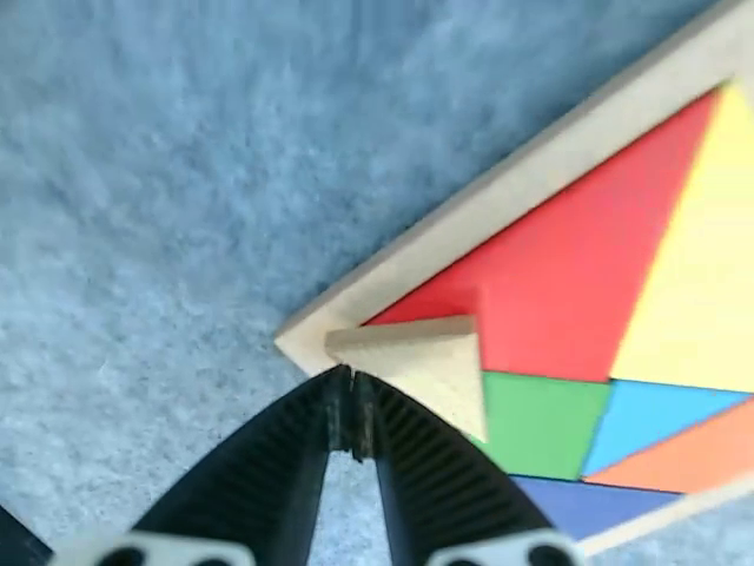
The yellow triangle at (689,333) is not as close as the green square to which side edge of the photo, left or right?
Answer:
Left
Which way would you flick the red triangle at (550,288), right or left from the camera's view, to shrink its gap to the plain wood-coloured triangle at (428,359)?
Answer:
Left
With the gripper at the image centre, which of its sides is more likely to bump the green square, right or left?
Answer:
Right
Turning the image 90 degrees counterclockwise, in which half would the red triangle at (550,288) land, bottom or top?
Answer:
Top
